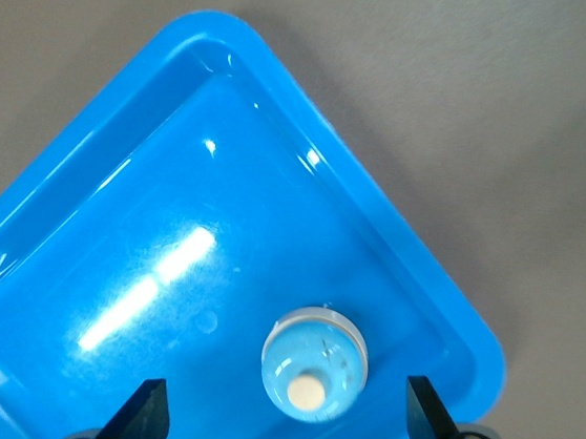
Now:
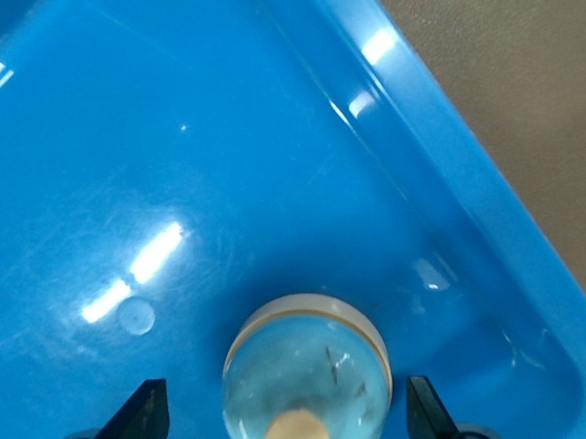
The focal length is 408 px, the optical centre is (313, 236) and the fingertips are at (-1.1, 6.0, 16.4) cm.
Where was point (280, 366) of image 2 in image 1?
[295, 351]
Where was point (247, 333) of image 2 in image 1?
[276, 331]
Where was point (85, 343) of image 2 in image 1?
[173, 339]
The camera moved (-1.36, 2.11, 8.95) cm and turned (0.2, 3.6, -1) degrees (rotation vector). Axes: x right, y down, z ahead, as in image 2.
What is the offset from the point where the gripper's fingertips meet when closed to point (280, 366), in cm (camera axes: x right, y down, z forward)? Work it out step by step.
Match in image 1: (295, 351)
Lens distortion: small, but the point shifts too little to triangulate reliably
Depth ≈ 12.7 cm
Right of the camera = (x - centre x) · depth / focal length = (280 - 313) · 12.7 / 408 = -1.0 cm
Down from the camera = (y - centre y) · depth / focal length = (366 - 236) · 12.7 / 408 = 4.0 cm
Offset = (right, down, depth) - fingertips = (-1.0, 4.0, 12.7) - (-1.1, 6.0, 16.4) = (0.1, -2.0, -3.7) cm
Between the fingers? no
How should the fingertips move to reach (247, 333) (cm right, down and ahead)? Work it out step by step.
Match in image 1: (276, 331)
Lens distortion: small
With the camera's turn undone = (276, 331) rotated by (-0.2, -3.6, 1) degrees = (248, 332)
Disparity in x = 248 - 247 = 1 px, too small to triangulate
Depth ≈ 14.5 cm
Right of the camera = (x - centre x) · depth / focal length = (247 - 313) · 14.5 / 408 = -2.3 cm
Down from the camera = (y - centre y) · depth / focal length = (333 - 236) · 14.5 / 408 = 3.4 cm
Offset = (right, down, depth) - fingertips = (-2.3, 3.4, 14.5) - (-1.1, 6.0, 16.4) = (-1.2, -2.6, -1.9) cm
Between the fingers? no
